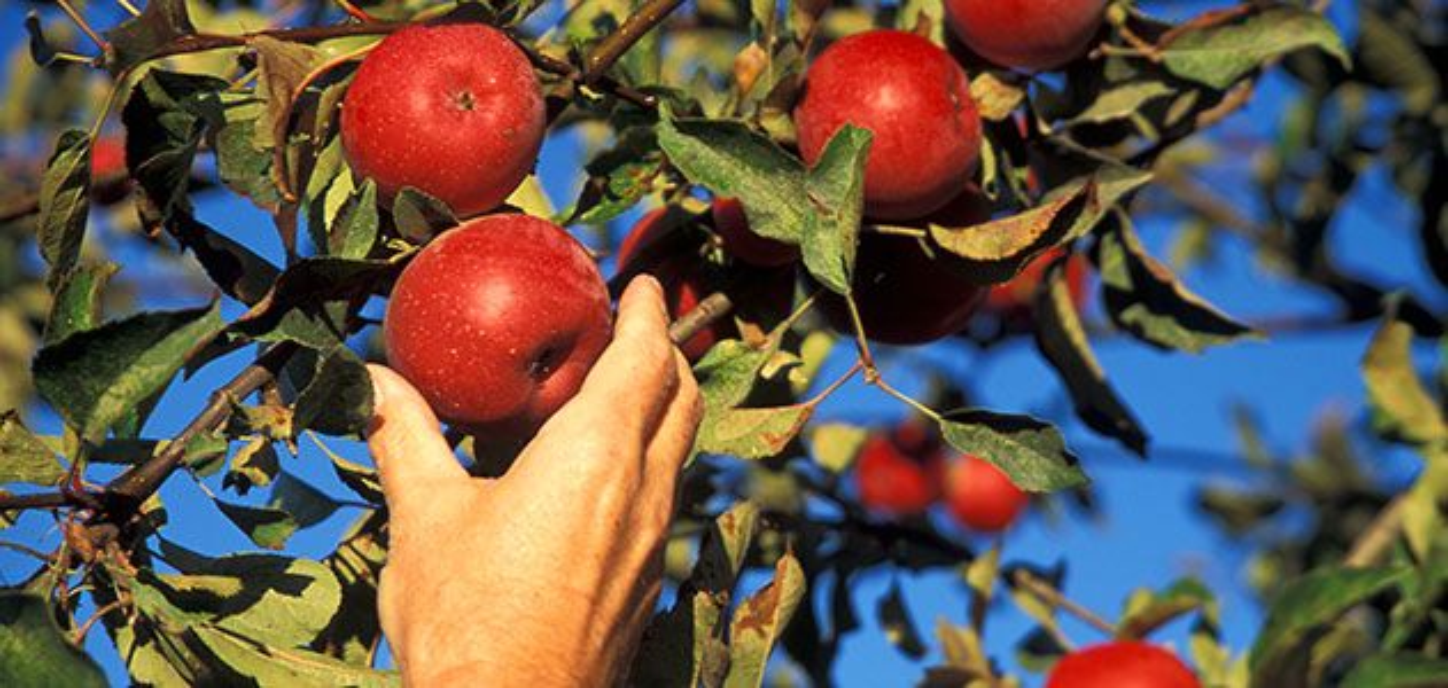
Guess how far the apple located at <499, 324> is from the lens. Roughly is fine.
Answer: It's 0.94 m away.
how much farther is the apple cluster located at <932, 480> compared to point <109, 368>
Roughly is fine.
Answer: Approximately 0.91 m.
Would you say point <466, 381> or point <898, 475> is farther from the camera?
Answer: My answer is point <898, 475>.
What distance is point <836, 533> from the camera at? Roughly is fine.
Answer: 1.32 m, roughly.
How far apart, point to point, are the apple located at <499, 324> and the apple cluster located at <932, 480>? Roughly is fine.
Answer: About 0.89 m, straight-line.
Any idea how far point <466, 381> is from point <109, 368>? Roughly is fine.
Answer: Approximately 0.12 m.
